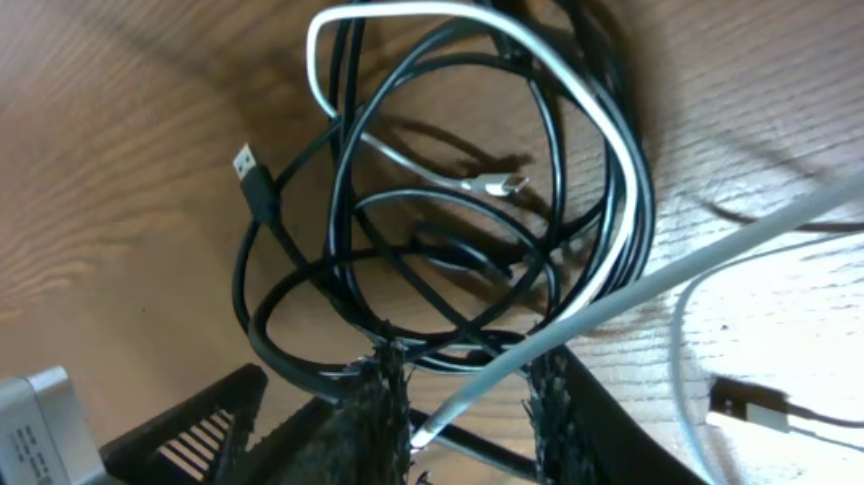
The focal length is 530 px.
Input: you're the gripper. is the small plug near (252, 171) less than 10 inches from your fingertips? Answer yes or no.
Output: Yes
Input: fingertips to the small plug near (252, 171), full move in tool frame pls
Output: Left 4.0 inches, down 1.0 inches, forward 7.0 inches
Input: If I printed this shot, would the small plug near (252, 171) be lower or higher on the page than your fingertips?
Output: Higher
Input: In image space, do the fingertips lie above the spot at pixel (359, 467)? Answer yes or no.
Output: Yes
